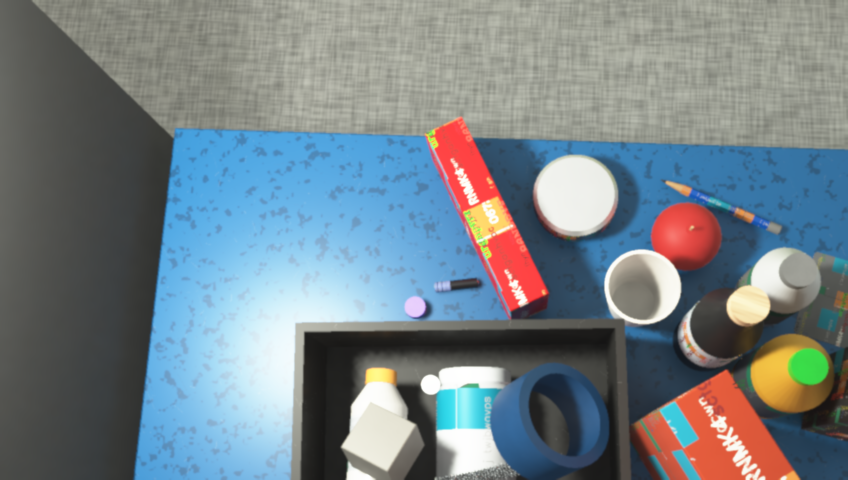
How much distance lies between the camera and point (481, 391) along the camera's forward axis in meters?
1.00

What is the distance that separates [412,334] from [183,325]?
0.879 ft

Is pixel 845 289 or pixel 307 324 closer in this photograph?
pixel 307 324

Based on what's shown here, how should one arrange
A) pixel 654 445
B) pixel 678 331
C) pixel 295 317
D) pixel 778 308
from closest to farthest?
1. pixel 654 445
2. pixel 778 308
3. pixel 678 331
4. pixel 295 317

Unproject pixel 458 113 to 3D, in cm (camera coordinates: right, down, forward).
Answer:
(6.8, -25.0, 211.2)

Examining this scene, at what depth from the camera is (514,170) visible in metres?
1.12

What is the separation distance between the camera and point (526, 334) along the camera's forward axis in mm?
1001

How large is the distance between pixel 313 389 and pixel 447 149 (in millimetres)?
265

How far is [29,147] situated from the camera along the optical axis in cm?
89.4

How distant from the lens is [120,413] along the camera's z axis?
111.7cm

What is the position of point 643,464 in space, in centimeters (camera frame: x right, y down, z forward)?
(21.5, 21.9, 104.6)

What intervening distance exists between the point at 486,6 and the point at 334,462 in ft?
4.28

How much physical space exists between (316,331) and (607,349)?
28.8 cm

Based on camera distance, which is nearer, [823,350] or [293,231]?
[823,350]

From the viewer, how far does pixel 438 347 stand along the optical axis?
1087 mm

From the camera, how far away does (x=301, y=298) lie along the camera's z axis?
3.655 feet

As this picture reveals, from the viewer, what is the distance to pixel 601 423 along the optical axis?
0.96m
